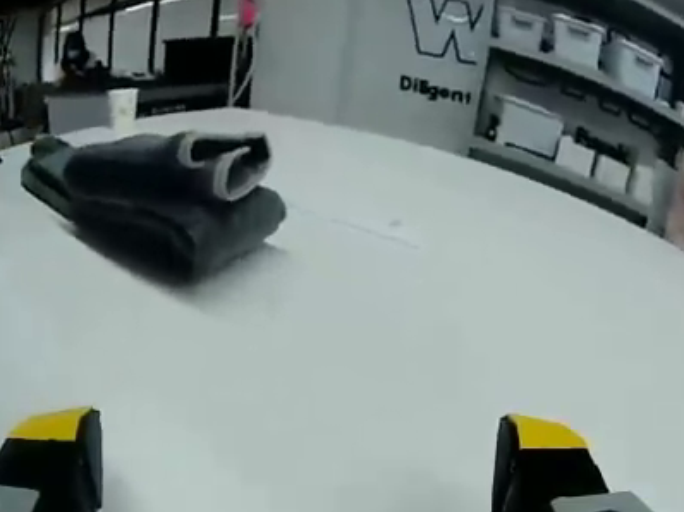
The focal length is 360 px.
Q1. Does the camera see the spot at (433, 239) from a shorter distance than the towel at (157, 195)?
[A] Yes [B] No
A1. [B] No

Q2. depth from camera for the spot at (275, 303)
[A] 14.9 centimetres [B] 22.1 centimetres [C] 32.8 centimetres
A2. [B] 22.1 centimetres

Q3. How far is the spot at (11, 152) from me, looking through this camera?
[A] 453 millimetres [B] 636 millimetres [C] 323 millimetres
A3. [A] 453 millimetres

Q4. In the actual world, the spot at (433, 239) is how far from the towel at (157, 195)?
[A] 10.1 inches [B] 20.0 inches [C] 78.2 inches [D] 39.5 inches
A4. [A] 10.1 inches

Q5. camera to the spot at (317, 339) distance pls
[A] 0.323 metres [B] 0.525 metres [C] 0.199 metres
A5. [C] 0.199 metres

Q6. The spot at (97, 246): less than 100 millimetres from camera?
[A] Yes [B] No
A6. [B] No

